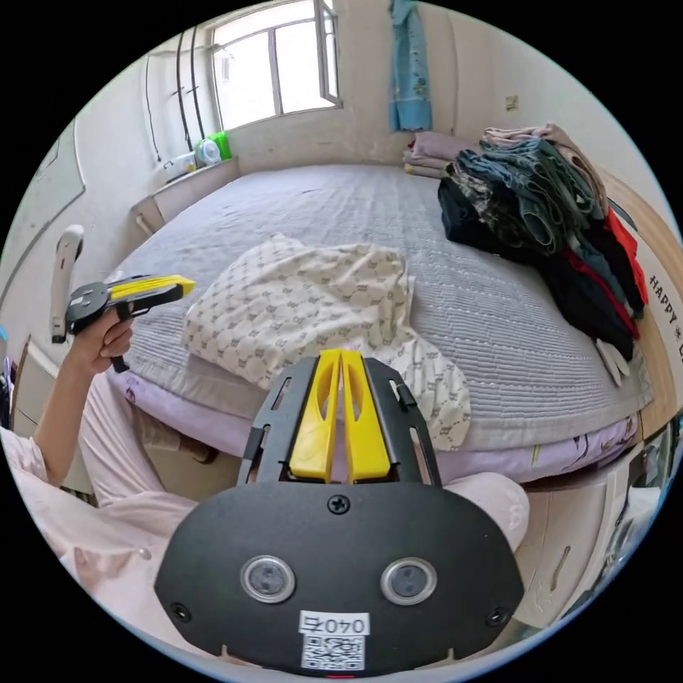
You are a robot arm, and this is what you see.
Checking the spot at [411, 274] against the spot at [444, 317], the farther from the camera turns out to be the spot at [411, 274].
From the spot at [302, 276] to the spot at [411, 274] it is 0.212 metres.
In terms of distance to the camera, between the spot at [399, 247] and the spot at [274, 440] the larger belongs to the spot at [399, 247].
The spot at [336, 330] has a depth from the camera of 0.236 metres.
